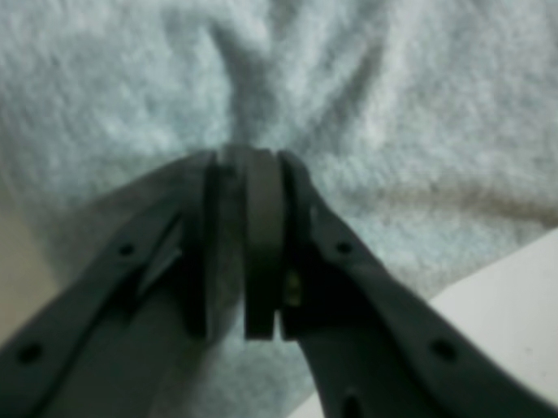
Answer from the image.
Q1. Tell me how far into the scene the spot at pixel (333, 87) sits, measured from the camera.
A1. 5.2 inches

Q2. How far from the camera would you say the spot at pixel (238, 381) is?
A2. 5.1 inches

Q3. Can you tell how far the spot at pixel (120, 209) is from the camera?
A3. 4.4 inches

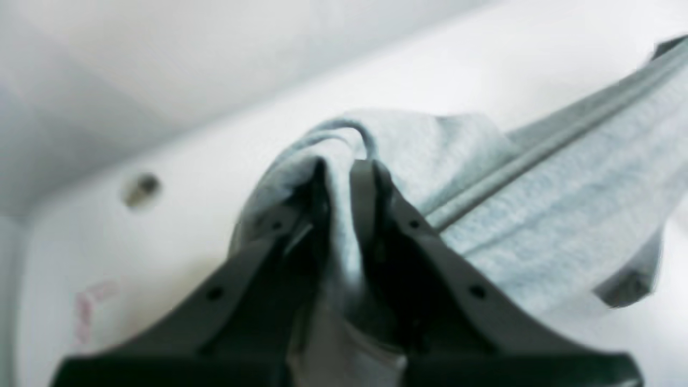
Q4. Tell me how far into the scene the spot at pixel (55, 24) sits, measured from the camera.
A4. 14.8 inches

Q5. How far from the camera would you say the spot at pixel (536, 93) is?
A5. 15.9 inches

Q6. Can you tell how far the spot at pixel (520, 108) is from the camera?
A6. 15.6 inches

